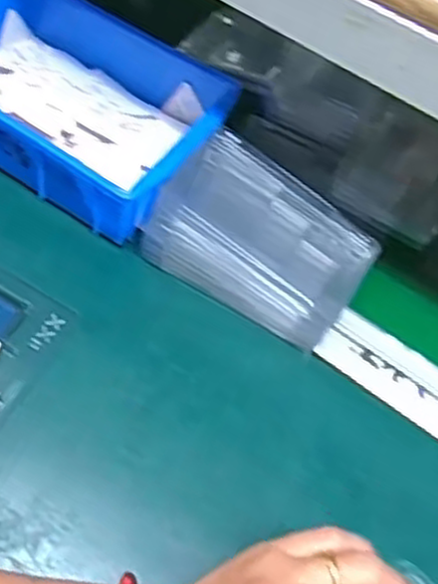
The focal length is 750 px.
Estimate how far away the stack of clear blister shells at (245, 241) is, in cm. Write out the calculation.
Opposite edges: (165, 185), (347, 306)
Physical size ≈ 14.0 cm
Size in pixels = √((347 − 165)² + (306 − 185)²) = 219 px
Depth = focal length × physical size / size in pixels = 750 × 14.0 / 219 = 47.9 cm
